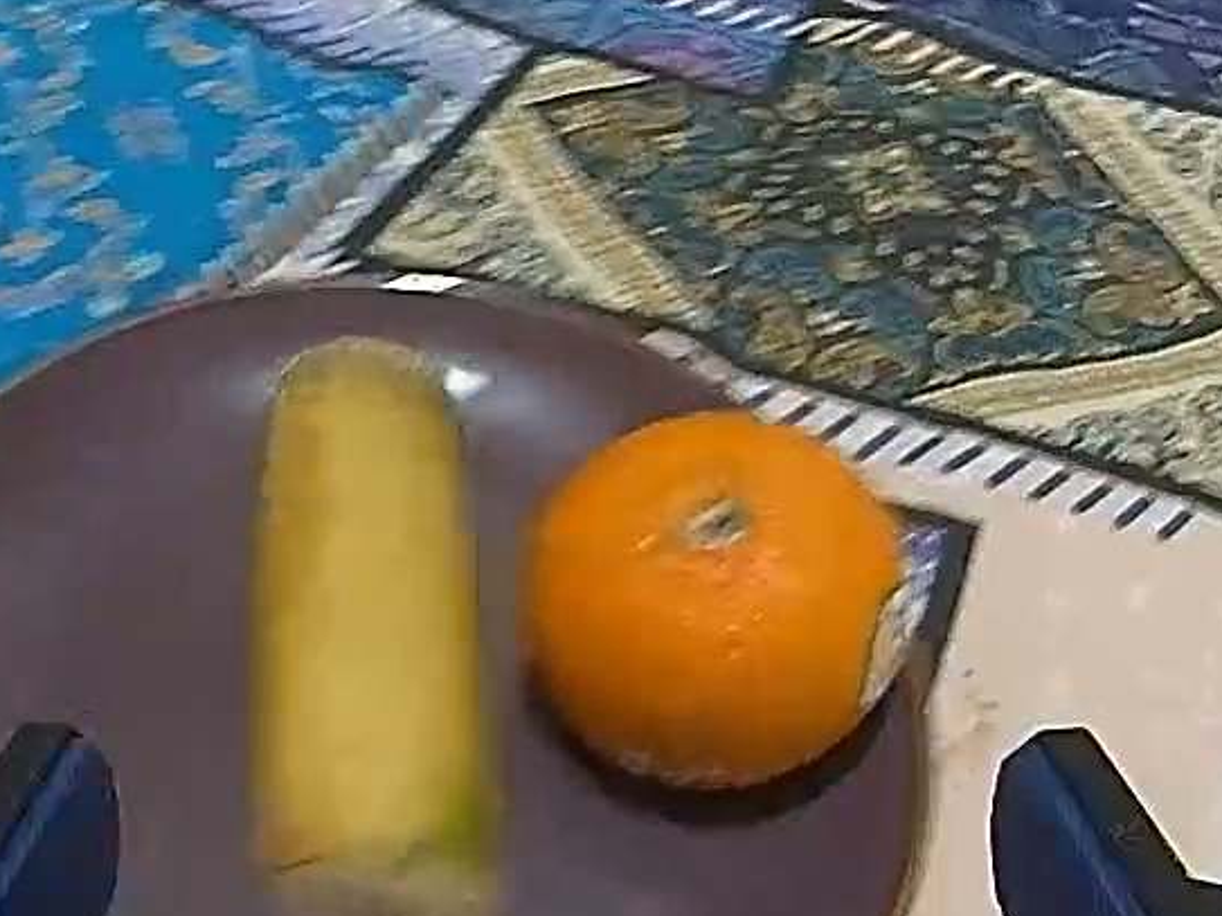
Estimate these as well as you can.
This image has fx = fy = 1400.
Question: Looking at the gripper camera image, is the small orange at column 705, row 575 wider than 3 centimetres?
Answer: Yes

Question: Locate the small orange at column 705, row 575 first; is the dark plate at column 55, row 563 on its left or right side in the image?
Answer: left

